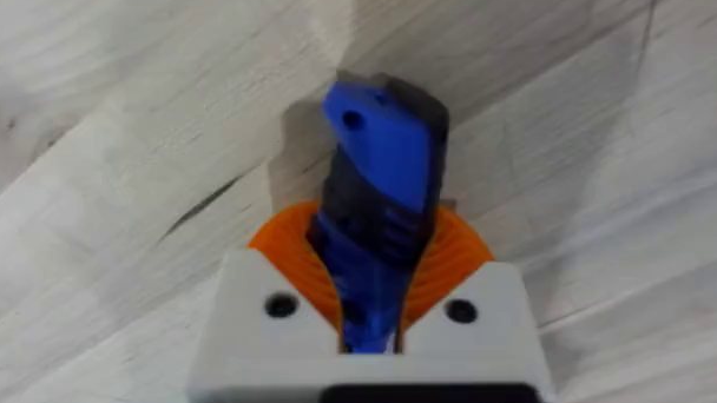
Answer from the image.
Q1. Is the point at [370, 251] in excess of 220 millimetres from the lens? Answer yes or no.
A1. No

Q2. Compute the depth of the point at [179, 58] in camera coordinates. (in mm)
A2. 152

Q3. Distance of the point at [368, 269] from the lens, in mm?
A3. 166

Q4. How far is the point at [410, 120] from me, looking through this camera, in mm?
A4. 146

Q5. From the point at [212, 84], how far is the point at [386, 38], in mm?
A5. 65

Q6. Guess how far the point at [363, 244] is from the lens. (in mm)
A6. 164

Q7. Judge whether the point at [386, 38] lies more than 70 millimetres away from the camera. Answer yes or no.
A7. Yes

